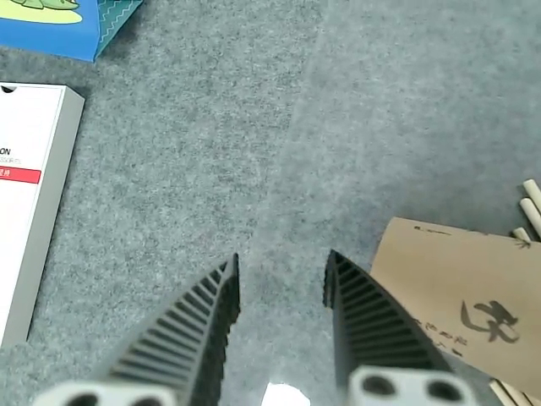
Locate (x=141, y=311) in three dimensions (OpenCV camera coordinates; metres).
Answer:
(-0.085, 0.072, 0.255)

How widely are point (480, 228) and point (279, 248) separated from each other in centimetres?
11.9

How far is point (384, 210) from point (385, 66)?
0.10 metres

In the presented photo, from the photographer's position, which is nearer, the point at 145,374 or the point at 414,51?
the point at 145,374

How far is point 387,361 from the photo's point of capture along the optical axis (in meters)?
0.08

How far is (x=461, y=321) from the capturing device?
0.528 feet

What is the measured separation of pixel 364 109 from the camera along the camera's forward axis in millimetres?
250

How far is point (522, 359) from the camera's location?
0.15 metres

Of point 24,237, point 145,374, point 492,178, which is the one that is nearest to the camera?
point 145,374

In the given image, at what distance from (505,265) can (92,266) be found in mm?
249

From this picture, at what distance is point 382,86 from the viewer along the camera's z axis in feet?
0.82

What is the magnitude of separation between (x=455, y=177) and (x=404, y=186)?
0.03 meters

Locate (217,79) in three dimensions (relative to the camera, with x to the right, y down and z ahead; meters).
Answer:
(-0.037, -0.090, 0.276)

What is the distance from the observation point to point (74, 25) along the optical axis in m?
0.27

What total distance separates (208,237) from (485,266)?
16.2 cm

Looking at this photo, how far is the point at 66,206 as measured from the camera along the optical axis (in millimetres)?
282

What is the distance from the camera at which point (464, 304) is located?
16.0 centimetres

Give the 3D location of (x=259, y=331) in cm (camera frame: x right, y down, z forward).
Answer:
(-0.6, 8.0, 23.8)

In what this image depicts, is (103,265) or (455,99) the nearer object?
(455,99)

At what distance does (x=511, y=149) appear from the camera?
228mm

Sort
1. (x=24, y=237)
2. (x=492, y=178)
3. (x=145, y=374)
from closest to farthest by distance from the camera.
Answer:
(x=145, y=374) < (x=492, y=178) < (x=24, y=237)

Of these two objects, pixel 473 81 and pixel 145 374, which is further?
pixel 473 81

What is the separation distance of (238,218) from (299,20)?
0.481 feet
